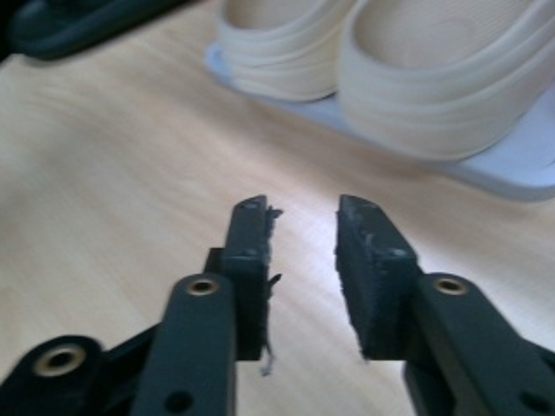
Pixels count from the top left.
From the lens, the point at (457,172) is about 184 mm away.
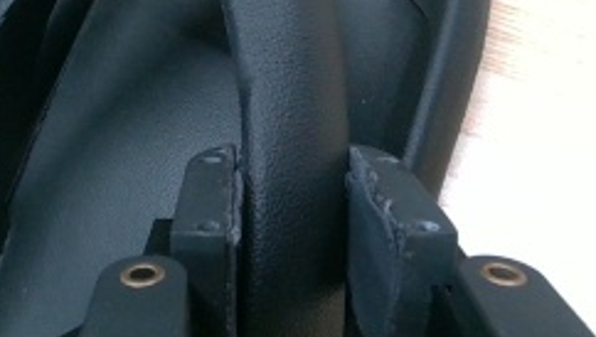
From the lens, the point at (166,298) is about 62 mm away.
